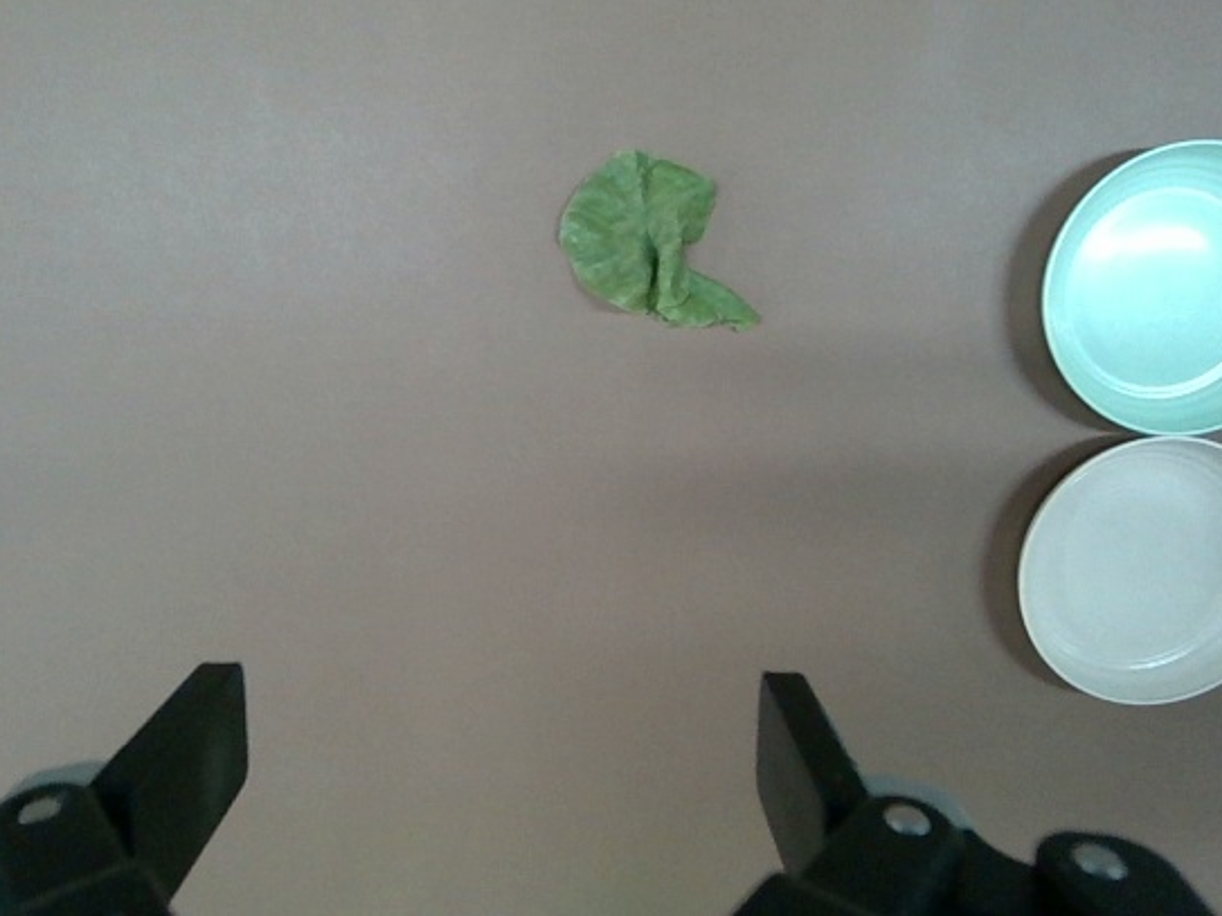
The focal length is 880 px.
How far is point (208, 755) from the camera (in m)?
0.137
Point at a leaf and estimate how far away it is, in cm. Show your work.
Position in the image: (633, 217)
Edges: (645, 311), (692, 173)
Size in pixels = sqrt((692 - 645)**2 + (311 - 173)**2) = 146 px
True size ~ 9.9 cm
Distance from the camera = focal length * true size / size in pixels = 880 * 9.9 / 146 = 59.7 cm
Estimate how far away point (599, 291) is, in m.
0.602
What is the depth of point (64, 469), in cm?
62.0
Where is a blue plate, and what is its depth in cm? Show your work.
Position in the image: (1160, 268)
Edges: (1156, 149), (1156, 433)
Size in pixels = 433 - 149 = 284 px
True size ~ 19.2 cm
Distance from the camera = focal length * true size / size in pixels = 880 * 19.2 / 284 = 59.5 cm
